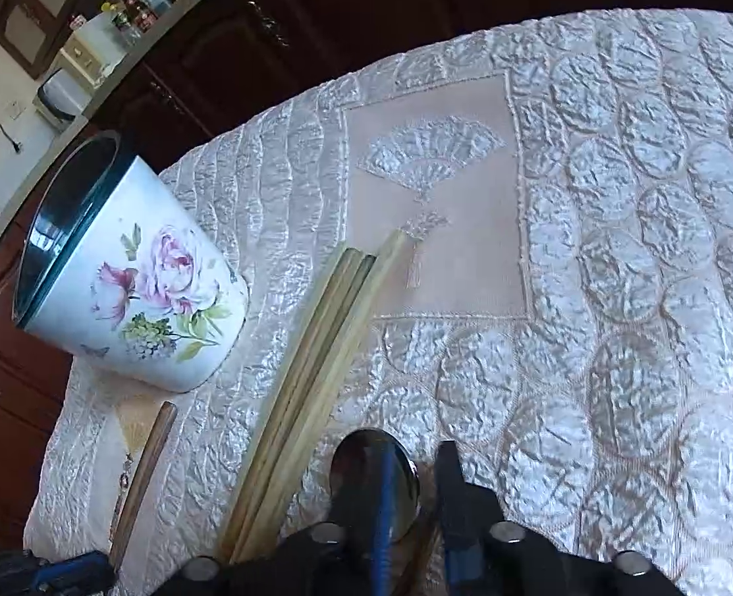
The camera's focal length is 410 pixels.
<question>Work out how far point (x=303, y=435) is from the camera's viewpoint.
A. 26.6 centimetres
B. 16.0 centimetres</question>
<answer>B</answer>
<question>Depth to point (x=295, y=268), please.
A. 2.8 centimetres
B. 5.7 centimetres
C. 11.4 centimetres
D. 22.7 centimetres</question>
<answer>D</answer>
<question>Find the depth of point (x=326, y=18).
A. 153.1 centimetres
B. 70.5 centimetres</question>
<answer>B</answer>
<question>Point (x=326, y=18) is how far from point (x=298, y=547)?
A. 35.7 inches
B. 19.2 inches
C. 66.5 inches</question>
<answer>A</answer>
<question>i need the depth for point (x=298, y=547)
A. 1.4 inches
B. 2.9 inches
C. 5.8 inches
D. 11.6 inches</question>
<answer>B</answer>
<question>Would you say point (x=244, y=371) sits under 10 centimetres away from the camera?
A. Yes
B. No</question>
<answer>B</answer>
